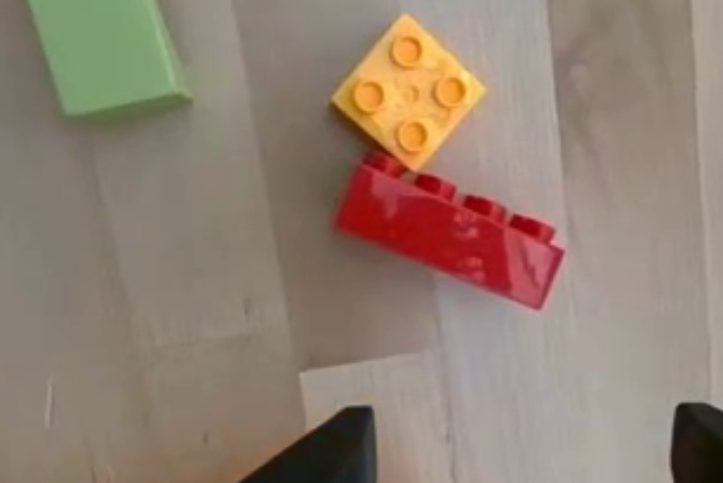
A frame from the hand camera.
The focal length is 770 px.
The location of the red block at <446, 232>: how do I move the yellow square block at <408, 93> there, using the camera's left/right, up/down and forward/back? In centimeters, please.
Answer:
right by 1.1 cm; down by 3.9 cm; back by 0.1 cm
Would the gripper, opening to 1 cm, be too small for the yellow square block at <408, 93>?
Answer:
yes
